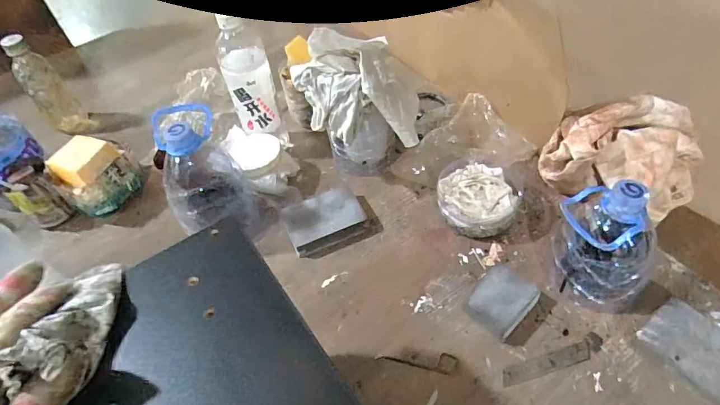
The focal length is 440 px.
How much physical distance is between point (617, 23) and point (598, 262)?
1.22 m

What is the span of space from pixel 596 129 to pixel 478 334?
0.28 metres

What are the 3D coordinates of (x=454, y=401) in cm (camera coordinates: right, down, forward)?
(9.4, 19.9, 44.2)

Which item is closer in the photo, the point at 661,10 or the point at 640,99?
the point at 640,99

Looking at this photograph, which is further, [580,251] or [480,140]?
[480,140]

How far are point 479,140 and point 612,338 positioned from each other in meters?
0.32

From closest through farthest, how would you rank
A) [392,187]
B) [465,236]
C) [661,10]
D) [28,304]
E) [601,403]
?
[28,304] < [601,403] < [465,236] < [392,187] < [661,10]

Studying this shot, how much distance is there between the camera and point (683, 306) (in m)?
0.45

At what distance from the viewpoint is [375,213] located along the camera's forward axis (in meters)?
0.60

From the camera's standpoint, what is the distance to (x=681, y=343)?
43.1 centimetres

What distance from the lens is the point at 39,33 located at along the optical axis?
980 millimetres

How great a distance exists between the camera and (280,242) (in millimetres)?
579

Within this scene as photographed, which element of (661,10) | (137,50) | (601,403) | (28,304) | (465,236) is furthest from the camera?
(661,10)

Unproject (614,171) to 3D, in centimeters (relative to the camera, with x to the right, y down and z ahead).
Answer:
(30.7, -3.7, 53.5)

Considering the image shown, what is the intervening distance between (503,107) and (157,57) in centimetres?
74.7

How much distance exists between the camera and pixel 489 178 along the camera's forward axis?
0.58 m

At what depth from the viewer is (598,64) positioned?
4.692 feet

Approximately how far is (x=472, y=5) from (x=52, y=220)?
27.56 inches

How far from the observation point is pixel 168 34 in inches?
40.21

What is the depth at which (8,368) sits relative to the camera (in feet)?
0.79

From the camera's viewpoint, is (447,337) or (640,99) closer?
(447,337)

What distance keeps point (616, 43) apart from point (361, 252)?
1.26 metres

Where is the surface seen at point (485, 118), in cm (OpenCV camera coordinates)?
(19.0, -12.6, 67.1)
